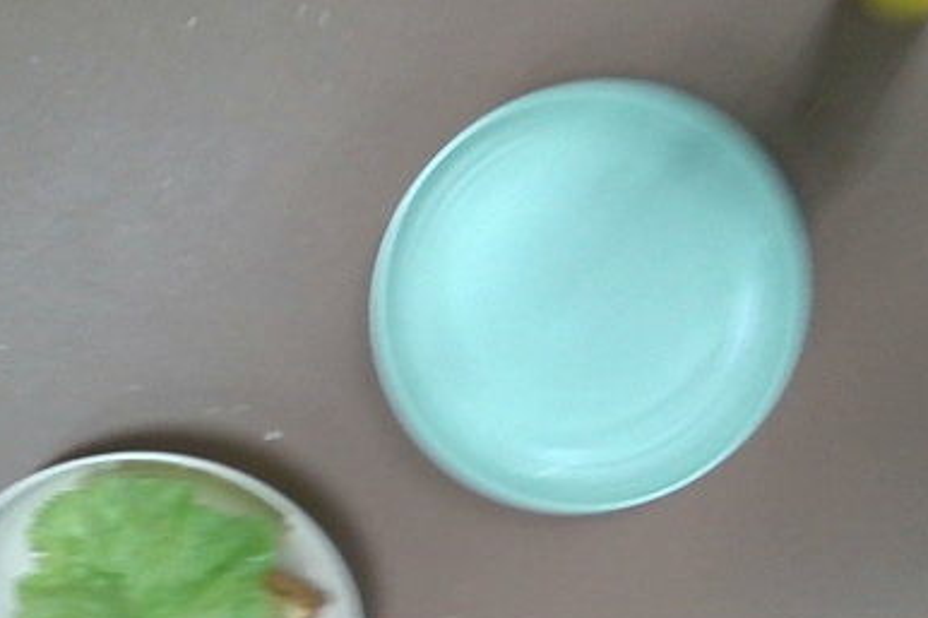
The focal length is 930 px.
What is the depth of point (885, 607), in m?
0.519
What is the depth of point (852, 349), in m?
0.473
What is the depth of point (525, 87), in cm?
41.9
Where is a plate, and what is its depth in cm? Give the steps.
Location: (592, 280)
Opposite edges: (387, 398), (789, 197)
Apparent size = √((789 − 387)² + (398 − 197)²) = 449 px
Real size ≈ 20.4 cm
Distance = focal length × real size ÷ apparent size = 930 × 20.4 ÷ 449 = 42.3 cm
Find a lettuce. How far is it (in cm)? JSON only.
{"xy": [147, 580], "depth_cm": 44.5}
